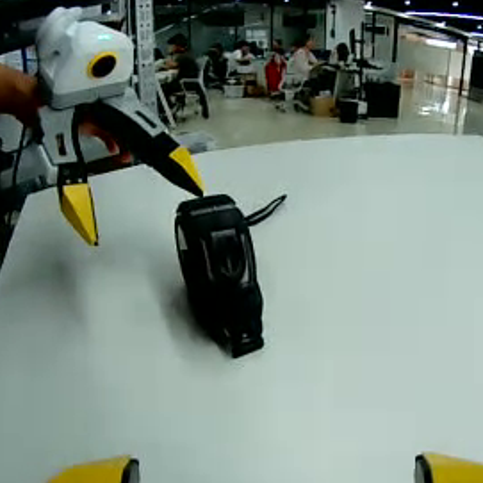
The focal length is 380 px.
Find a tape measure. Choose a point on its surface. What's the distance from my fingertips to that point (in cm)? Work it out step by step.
Where the fingertips would meet: pixel (289, 454), depth: about 12.5 cm
Tape measure: pixel (223, 270), depth: about 24.5 cm
Forward = object depth - fingertip depth = 24.5 - 12.5 = 12.0 cm
Right of the fingertips: about -4.0 cm
Down from the fingertips: about -7.0 cm
Distance = sqrt(forward^2 + right^2 + down^2) = sqrt(12.0^2 + (-4.0)^2 + (-7.0)^2) = 14.5 cm
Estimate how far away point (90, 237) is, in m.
0.260
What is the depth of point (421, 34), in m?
4.672
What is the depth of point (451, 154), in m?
0.711
